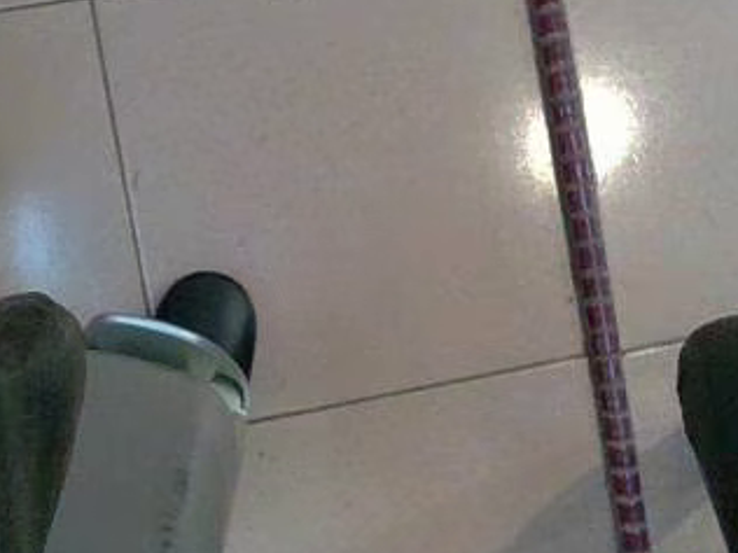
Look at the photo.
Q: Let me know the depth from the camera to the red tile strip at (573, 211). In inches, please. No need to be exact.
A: 26in, roughly.
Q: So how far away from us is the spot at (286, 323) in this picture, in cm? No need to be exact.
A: Roughly 63cm from the viewpoint.
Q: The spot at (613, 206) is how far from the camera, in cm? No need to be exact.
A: Looks like 67cm.
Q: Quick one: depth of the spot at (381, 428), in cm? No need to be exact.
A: Estimated at 64cm.
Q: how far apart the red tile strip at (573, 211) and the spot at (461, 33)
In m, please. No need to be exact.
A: I'd say 0.14m.
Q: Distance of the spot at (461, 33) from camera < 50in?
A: yep
